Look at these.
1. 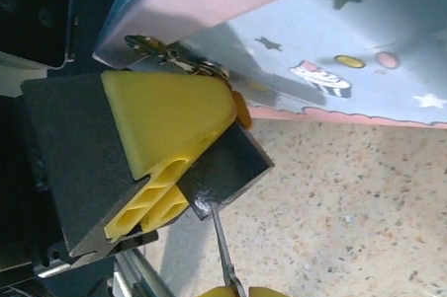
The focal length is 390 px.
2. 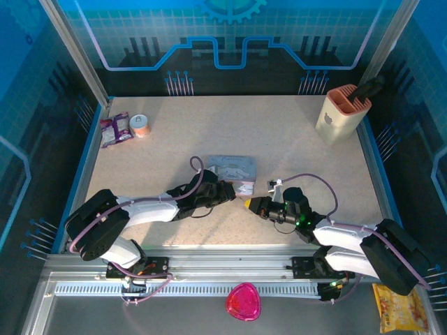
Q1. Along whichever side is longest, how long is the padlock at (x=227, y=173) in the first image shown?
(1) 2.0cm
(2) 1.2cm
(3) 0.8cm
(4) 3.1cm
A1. (4) 3.1cm

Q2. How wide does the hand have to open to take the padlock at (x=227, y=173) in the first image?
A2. 1.8cm

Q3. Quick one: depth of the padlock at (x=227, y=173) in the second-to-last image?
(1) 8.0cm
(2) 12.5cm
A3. (2) 12.5cm

